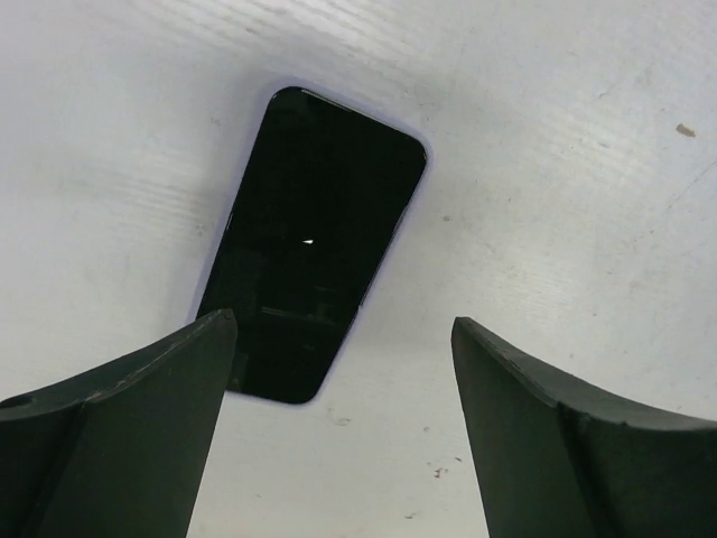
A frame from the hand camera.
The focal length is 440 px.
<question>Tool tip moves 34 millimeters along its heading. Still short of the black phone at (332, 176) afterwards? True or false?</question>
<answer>true</answer>
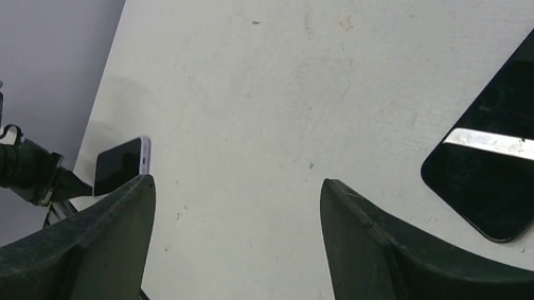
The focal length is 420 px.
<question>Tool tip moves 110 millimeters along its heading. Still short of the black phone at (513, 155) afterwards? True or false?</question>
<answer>false</answer>
